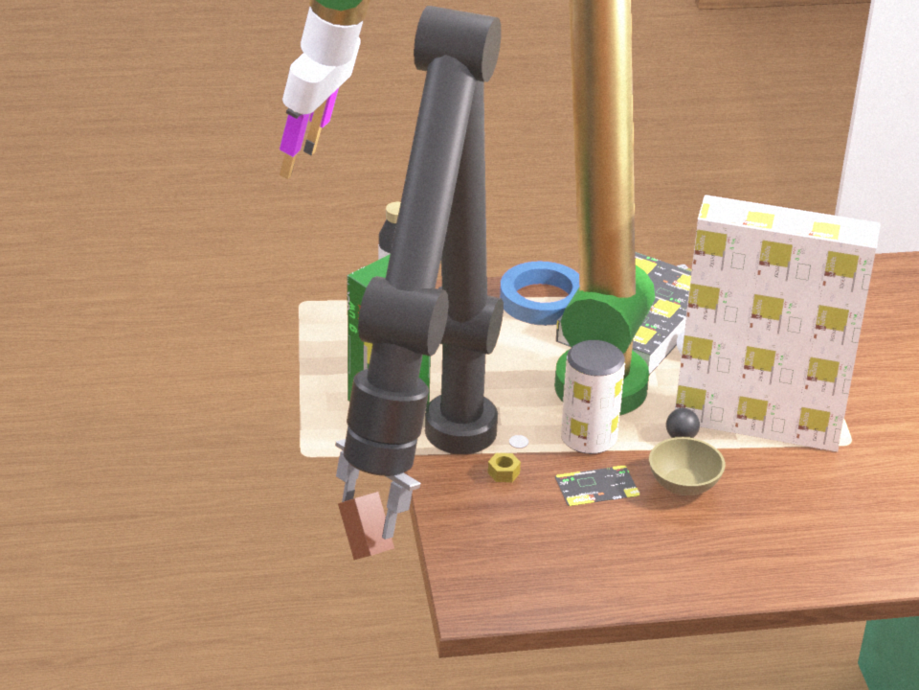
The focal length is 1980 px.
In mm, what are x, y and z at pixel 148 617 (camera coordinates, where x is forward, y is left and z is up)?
(3195, 502, -440)

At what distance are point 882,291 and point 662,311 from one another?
321 mm

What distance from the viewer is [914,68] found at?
3515 mm

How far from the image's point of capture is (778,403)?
229.8 cm

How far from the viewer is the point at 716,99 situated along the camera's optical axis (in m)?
4.63

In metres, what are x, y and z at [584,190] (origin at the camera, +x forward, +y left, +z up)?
(2.211, -0.140, 0.173)

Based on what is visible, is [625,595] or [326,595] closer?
[625,595]

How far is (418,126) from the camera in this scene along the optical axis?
192.2 centimetres

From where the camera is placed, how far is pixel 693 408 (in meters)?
2.33

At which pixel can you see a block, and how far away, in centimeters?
(365, 525), 197.3 centimeters

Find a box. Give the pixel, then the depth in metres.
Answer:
[774,320], 2.233 metres

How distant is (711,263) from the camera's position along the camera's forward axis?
2210 mm

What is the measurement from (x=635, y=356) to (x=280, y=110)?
228.2 cm

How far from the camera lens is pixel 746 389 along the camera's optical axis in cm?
229.8

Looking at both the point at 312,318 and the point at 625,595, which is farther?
the point at 312,318

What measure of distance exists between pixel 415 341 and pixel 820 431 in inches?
25.11

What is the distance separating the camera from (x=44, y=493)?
3.43 meters

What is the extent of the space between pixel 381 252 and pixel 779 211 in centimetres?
54.3

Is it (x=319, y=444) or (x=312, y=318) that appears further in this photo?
(x=312, y=318)
